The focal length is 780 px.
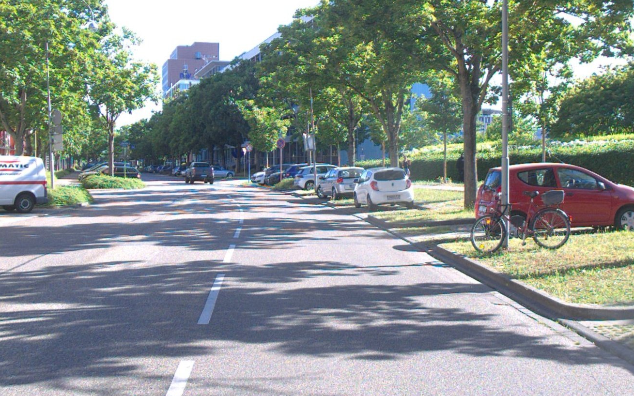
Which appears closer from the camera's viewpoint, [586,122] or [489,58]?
[489,58]

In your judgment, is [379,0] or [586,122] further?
[586,122]

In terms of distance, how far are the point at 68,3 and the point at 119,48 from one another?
75.9ft

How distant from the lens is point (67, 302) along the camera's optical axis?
9114mm

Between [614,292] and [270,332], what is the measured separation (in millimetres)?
4212

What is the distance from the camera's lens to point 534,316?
861cm

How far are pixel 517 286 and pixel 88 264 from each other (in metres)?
6.91

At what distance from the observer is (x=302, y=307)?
8.71 meters

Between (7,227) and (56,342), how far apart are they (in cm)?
1593

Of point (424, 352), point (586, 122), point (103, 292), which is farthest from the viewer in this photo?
point (586, 122)

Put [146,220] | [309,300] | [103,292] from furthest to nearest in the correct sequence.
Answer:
1. [146,220]
2. [103,292]
3. [309,300]

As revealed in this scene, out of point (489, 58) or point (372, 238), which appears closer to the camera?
point (372, 238)

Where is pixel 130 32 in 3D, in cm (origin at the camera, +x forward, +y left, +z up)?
(5549, 1342, 1133)

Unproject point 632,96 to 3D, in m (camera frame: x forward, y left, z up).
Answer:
(53.45, -21.47, 6.60)

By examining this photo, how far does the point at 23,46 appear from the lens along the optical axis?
30628 millimetres

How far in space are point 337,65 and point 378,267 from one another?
1955 cm

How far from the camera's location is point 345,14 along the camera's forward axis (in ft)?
68.9

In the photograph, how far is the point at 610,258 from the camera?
11.9m

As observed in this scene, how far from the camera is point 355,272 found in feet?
38.5

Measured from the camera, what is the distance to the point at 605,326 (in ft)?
25.6

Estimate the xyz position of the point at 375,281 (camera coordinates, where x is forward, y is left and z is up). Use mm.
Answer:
(10844, -798, -1094)

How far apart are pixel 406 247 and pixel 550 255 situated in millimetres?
3851

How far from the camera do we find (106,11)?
112 ft
